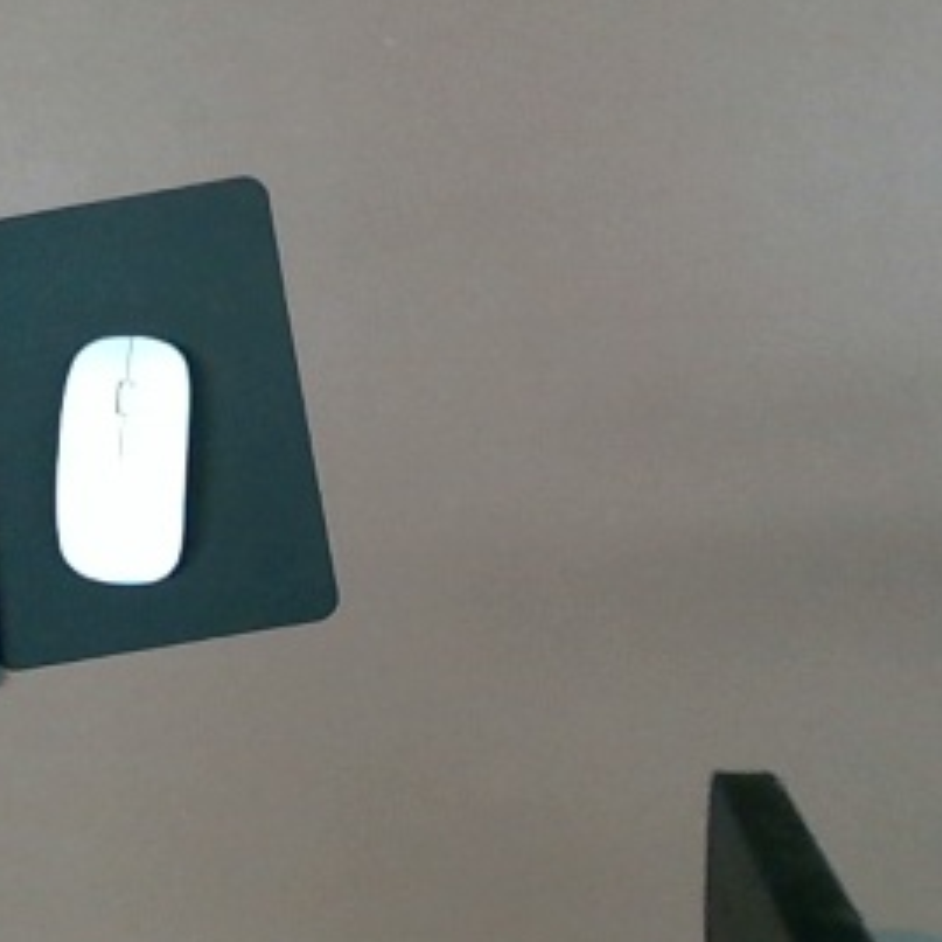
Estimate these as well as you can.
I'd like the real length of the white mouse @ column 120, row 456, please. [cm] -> 11.2 centimeters.
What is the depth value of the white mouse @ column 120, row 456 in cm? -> It's roughly 61.4 centimeters from the lens.
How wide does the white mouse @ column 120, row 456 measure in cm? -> Something like 5.9 centimeters.
